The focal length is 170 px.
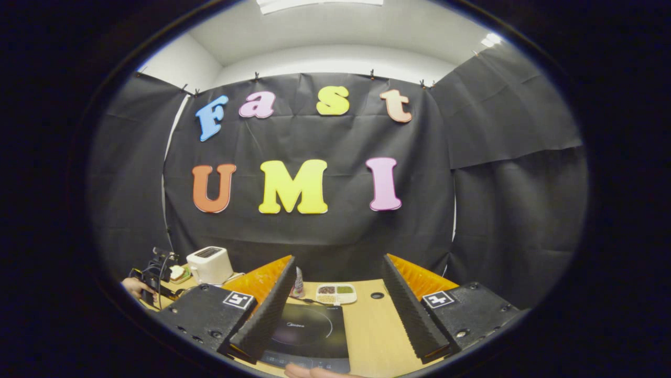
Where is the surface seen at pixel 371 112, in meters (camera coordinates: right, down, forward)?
(0.206, -0.556, 0.911)

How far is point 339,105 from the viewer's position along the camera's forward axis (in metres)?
0.909

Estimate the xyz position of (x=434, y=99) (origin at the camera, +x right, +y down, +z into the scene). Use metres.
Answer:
(0.687, -0.752, 0.879)

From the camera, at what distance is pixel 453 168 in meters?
0.807

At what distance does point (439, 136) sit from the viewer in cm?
85.7

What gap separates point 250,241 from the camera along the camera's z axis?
0.796 m

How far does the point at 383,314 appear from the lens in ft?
1.384

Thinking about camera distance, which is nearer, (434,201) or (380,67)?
(434,201)

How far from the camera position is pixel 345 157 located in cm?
88.5

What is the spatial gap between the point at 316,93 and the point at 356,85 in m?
0.281

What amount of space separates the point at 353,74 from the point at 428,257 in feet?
4.786

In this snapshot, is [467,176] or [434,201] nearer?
[467,176]

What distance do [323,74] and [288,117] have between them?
1.608 ft

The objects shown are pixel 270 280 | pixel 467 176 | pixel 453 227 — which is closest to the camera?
pixel 270 280

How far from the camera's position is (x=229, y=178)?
0.802m

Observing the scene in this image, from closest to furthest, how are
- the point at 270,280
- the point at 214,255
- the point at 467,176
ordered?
the point at 270,280 < the point at 214,255 < the point at 467,176

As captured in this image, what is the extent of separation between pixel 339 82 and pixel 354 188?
829 millimetres

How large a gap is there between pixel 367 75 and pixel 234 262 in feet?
5.419

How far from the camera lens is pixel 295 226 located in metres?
0.845

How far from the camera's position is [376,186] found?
861 millimetres

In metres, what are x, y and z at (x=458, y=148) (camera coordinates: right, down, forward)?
(0.687, -0.286, 0.746)

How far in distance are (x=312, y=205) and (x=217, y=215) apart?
558 mm

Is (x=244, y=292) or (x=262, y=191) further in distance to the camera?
(x=262, y=191)
